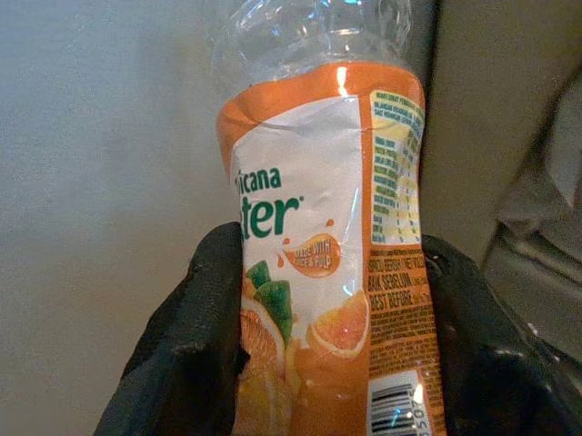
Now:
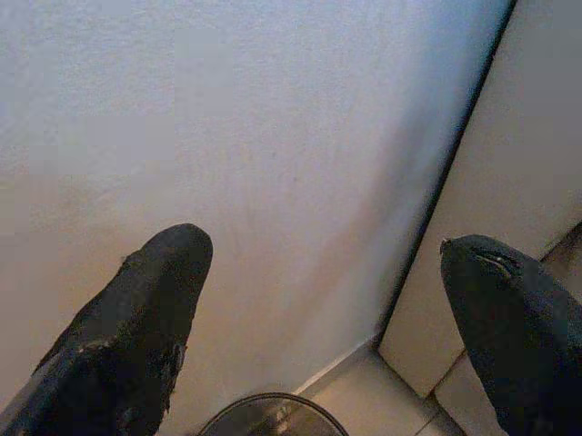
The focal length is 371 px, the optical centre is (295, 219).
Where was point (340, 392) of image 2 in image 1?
hidden
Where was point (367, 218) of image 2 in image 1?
hidden
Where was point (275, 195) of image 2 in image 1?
hidden
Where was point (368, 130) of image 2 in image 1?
hidden
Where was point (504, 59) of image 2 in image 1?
out of view
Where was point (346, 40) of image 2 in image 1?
out of view
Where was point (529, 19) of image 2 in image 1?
out of view
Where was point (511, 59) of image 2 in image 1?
out of view
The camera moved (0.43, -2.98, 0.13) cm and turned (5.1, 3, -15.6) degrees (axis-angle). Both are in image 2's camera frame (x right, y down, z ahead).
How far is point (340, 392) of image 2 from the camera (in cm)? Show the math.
In image 1: hidden, so can't triangulate
Depth by eye ≈ 77.6 cm
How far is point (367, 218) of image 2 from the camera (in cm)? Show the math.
In image 1: hidden, so can't triangulate
Depth by eye ≈ 42.7 cm
